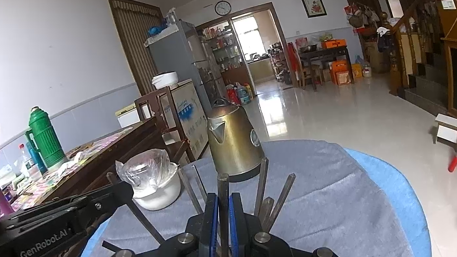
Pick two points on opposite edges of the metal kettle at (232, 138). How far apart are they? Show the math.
Real size: about 13.7 cm
Endpoints: (209, 147), (255, 131)
Size in pixels = sqrt((255 - 209)^2 + (147 - 131)^2) = 49 px
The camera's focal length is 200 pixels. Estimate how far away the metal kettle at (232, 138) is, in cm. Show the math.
Depth = focal length * real size / size in pixels = 200 * 13.7 / 49 = 55.9 cm
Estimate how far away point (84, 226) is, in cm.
8.5
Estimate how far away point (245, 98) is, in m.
4.060
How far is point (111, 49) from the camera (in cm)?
203.0
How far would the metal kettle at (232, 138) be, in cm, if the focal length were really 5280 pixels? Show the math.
Depth = focal length * real size / size in pixels = 5280 * 13.7 / 49 = 1476.2 cm
